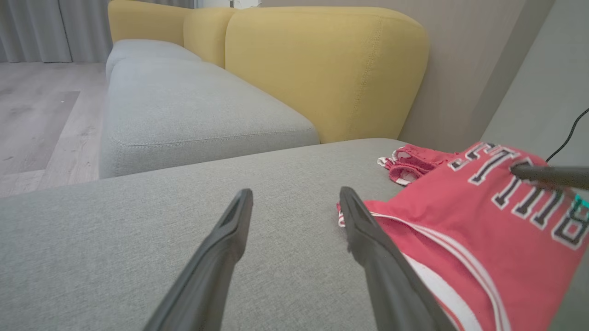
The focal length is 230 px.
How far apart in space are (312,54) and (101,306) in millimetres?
805

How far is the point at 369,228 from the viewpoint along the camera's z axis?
0.080 meters

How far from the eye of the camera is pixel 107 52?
265.0cm

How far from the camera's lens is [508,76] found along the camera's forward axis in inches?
25.31

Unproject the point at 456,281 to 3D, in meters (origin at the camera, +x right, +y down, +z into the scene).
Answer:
(0.141, 0.092, 0.189)

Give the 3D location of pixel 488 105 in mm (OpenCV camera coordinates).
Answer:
(610, -222, 681)

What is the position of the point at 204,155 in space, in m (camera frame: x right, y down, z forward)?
(-0.207, -0.046, 0.515)

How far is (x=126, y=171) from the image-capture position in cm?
44.9

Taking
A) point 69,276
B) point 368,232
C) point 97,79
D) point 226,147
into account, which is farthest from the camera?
point 97,79

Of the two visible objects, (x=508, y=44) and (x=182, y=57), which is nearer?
(x=508, y=44)

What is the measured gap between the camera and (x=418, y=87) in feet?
2.452

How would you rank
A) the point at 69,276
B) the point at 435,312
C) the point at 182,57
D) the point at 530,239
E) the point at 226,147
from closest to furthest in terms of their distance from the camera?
the point at 435,312 < the point at 69,276 < the point at 530,239 < the point at 226,147 < the point at 182,57

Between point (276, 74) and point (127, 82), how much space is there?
21.45 inches

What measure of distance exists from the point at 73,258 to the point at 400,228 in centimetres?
30.1

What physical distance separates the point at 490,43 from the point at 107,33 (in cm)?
366.4

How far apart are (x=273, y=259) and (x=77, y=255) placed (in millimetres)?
165

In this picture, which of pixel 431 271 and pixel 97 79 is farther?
pixel 97 79

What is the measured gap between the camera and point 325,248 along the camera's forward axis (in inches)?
8.78

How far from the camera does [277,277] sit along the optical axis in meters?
0.189

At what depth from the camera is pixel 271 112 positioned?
0.679 meters

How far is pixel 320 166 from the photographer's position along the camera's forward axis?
38.1 centimetres

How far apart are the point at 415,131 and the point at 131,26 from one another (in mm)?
2630

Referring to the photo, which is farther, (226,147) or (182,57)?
(182,57)
